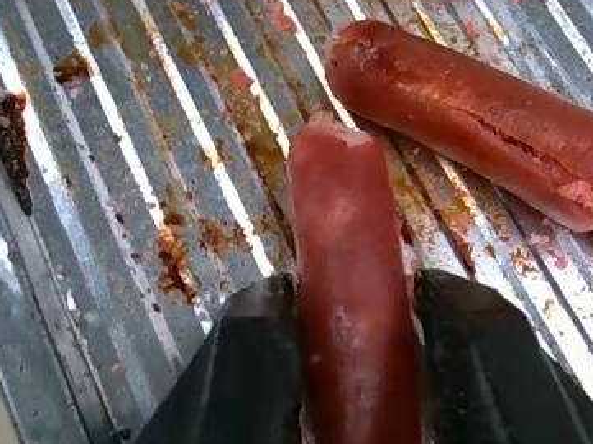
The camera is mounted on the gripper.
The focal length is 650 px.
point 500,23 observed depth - 5.1 in
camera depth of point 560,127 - 4.1 in
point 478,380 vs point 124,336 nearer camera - point 478,380
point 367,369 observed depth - 3.3 in
